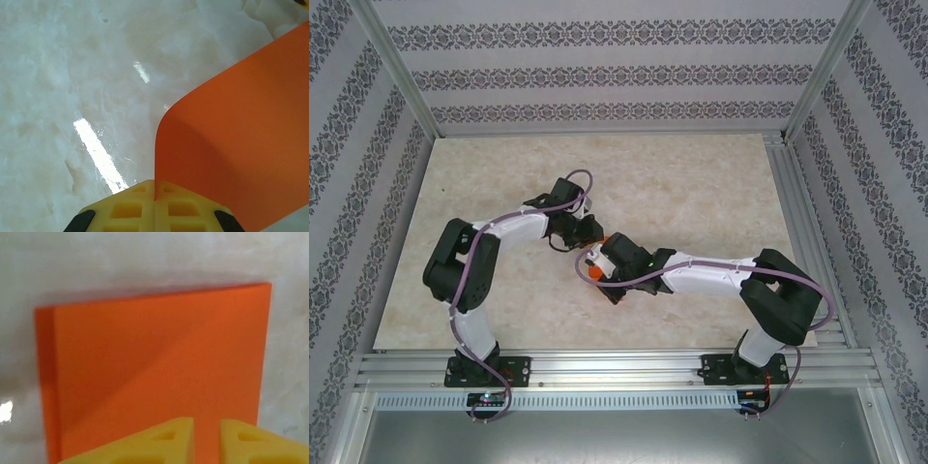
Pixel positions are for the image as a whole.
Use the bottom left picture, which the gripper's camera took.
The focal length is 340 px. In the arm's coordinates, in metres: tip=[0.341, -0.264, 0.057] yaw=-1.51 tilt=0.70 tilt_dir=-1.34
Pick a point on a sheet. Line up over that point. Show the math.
Sheet: pixel (158, 359)
Spot straight below the gripper: (143, 381)
Error right in the image ≈ 0.006 m
Error up in the image ≈ 0.007 m
Image right, in the arm's axes = (cos(yaw), sin(yaw)) = (cos(-1.51), sin(-1.51)) = (0.061, -0.998)
Image up, in the arm's axes = (-sin(yaw), cos(yaw)) = (0.998, 0.061)
Move = error right · image right + error up · image up = 0.006 · (0.061, -0.998) + 0.007 · (0.998, 0.061) = (0.007, -0.006) m
Target = tip + move = (0.341, -0.264) + (0.007, -0.006) = (0.348, -0.270) m
Distance to move = √(0.007² + (-0.006)²) = 0.009 m
Lined up before the move (within 0.02 m)? 0.009 < 0.02, so yes
